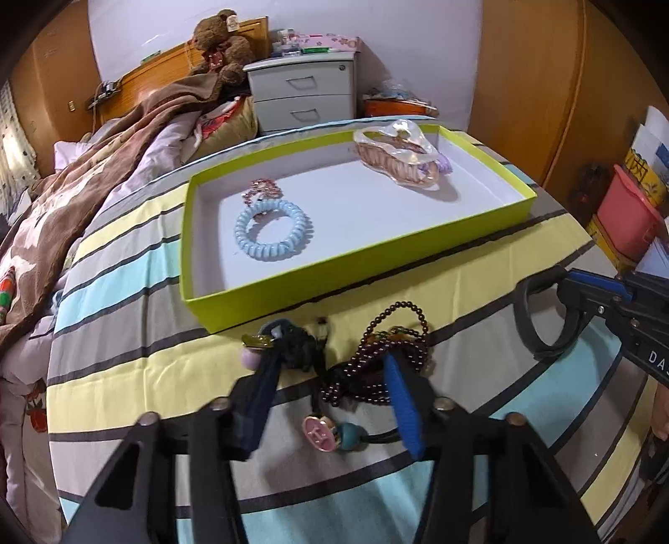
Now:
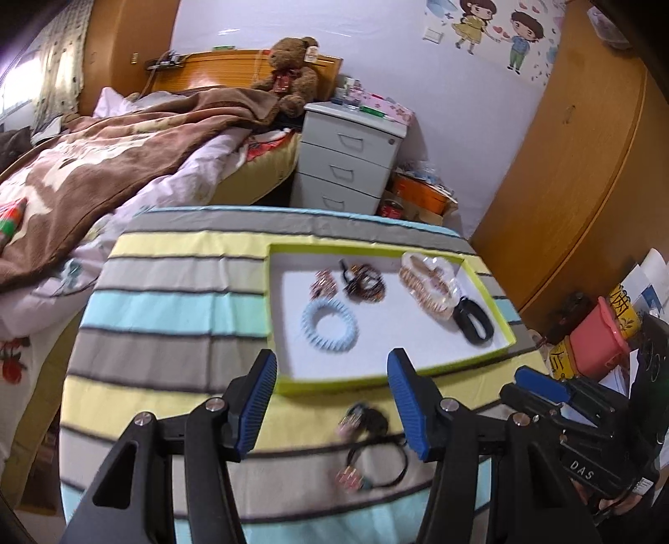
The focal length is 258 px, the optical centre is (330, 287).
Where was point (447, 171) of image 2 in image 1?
[416, 83]
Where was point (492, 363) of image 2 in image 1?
[516, 231]
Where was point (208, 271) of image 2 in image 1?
[148, 232]
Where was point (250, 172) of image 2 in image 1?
[210, 147]
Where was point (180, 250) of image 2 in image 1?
[125, 228]
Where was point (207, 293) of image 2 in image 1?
[145, 252]
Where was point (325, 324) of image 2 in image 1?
[268, 231]
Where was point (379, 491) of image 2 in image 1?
[380, 449]
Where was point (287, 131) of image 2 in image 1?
[237, 98]
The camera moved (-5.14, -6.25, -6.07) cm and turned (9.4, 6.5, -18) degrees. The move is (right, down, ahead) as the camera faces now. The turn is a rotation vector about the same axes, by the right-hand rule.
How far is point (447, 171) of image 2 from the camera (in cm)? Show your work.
Match in image 1: (416, 83)
Lens distortion: too large to triangulate
Estimated depth ~ 122.8 cm
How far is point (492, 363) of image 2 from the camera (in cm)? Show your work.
Match in image 1: (516, 231)
Lens distortion: too large to triangulate
Estimated depth ~ 26.1 cm
